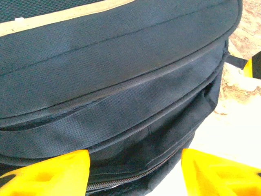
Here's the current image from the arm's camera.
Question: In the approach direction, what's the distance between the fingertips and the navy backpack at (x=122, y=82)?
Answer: That'd be 0.032 m.

